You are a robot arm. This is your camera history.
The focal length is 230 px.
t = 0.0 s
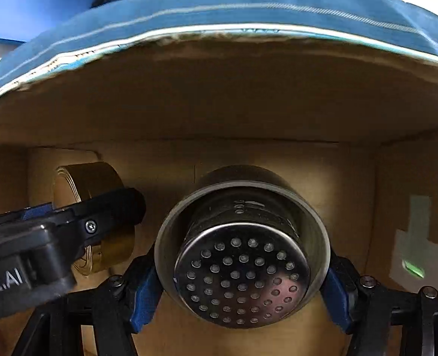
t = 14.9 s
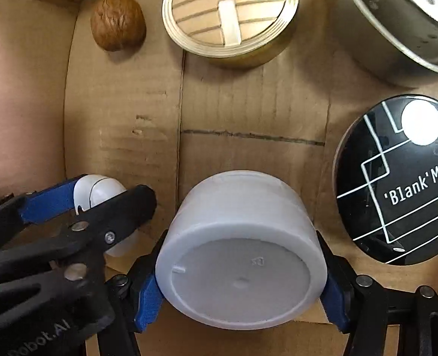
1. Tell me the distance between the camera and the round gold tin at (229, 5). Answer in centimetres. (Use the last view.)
I'd estimate 7.8 cm.
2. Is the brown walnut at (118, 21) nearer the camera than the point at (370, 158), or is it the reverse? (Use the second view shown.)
The point at (370, 158) is nearer.
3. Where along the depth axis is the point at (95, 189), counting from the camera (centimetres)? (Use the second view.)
I'd say 11.2 cm.
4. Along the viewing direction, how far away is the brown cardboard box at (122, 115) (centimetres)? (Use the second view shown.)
Approximately 14.0 cm.
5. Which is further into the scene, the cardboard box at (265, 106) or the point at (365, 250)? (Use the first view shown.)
The point at (365, 250) lies farther out.
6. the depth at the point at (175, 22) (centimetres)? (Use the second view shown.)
Somewhere near 8.8 cm.
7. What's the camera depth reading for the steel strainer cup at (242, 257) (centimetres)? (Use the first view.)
Maybe 7.2 cm.
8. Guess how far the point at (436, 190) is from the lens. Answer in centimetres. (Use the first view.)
It's 6.8 cm away.
